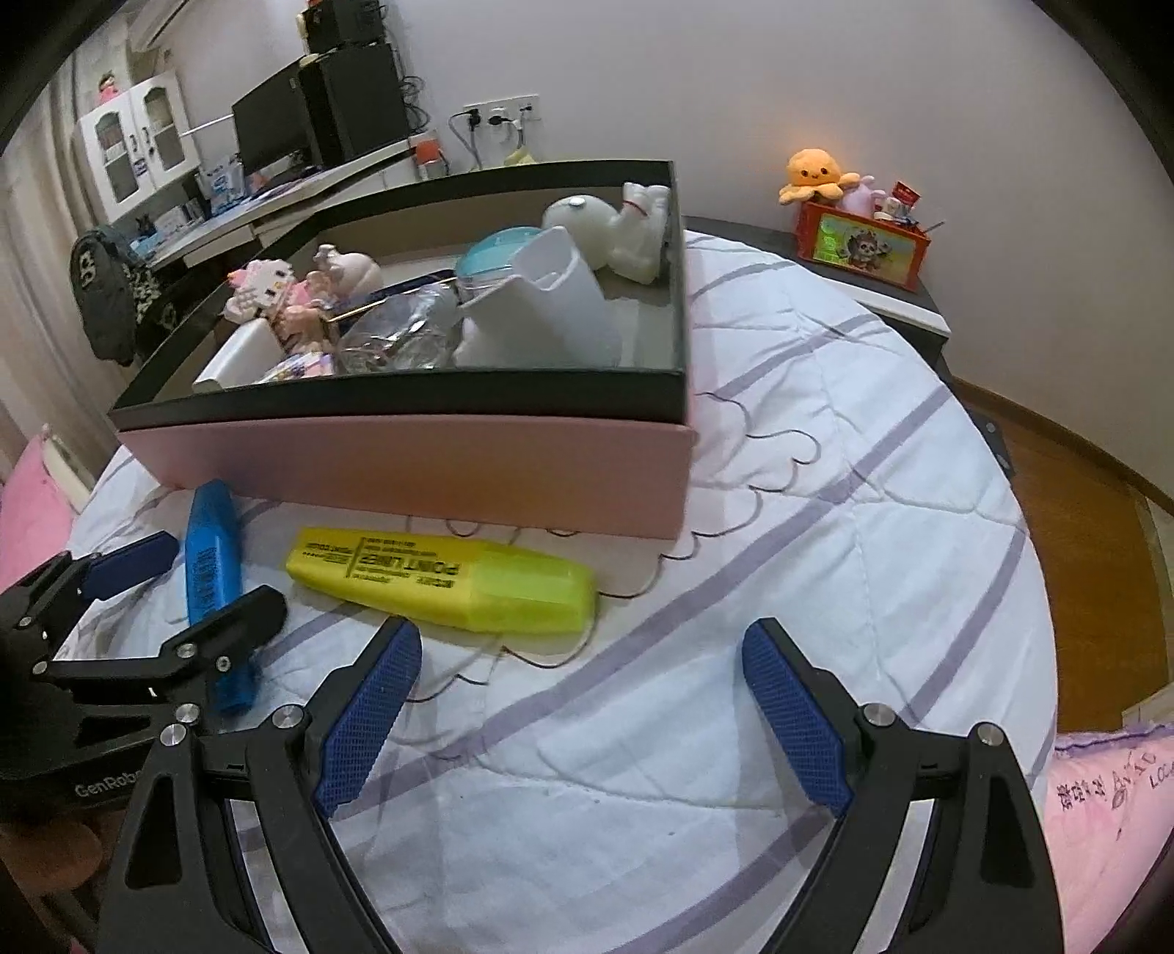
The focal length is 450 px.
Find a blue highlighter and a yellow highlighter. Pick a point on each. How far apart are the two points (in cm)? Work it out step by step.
Blue highlighter: at (212, 550), depth ≈ 12.7 cm
Yellow highlighter: at (440, 580), depth ≈ 11.6 cm
Offset in the image plane ≈ 9.9 cm
Depth offset = 12.7 − 11.6 = 1.1 cm
Distance = √(offset in the image plane² + depth offset²) = √(9.9² + 1.1²) = 10.0 cm
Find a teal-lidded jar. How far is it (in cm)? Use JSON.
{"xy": [492, 257], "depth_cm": 17.6}
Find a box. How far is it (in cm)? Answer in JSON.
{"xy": [410, 470], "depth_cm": 12.5}
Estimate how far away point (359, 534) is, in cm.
13.0
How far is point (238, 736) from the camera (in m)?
0.06
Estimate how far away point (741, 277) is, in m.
0.22
